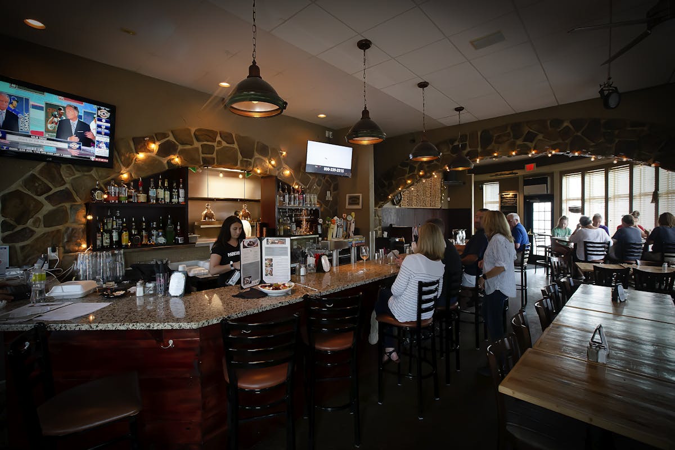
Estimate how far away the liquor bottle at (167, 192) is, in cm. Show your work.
Endpoints: (167, 178), (167, 203)
Physical size ≈ 36.1 cm
Size in pixels = 203 - 178 = 25 px
Focal length ≈ 320 px
Distance = focal length · physical size / size in pixels = 320 · 36.1 / 25 = 462.1 cm
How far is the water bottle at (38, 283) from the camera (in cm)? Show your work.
Endpoints: (38, 263), (38, 302)
Physical size ≈ 29.7 cm
Size in pixels = 302 - 263 = 39 px
Distance = focal length · physical size / size in pixels = 320 · 29.7 / 39 = 243.7 cm
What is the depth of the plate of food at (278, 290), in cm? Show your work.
Endpoints: (258, 288), (294, 286)
Physical size ≈ 29.5 cm
Size in pixels = √((294 - 258)² + (288 - 286)²) = 36 px
Distance = focal length · physical size / size in pixels = 320 · 29.5 / 36 = 262.2 cm
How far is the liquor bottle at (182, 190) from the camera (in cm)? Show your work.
Endpoints: (182, 179), (181, 204)
Physical size ≈ 38.2 cm
Size in pixels = √((182 - 181)² + (204 - 179)²) = 25 px
Distance = focal length · physical size / size in pixels = 320 · 38.2 / 25 = 489.0 cm
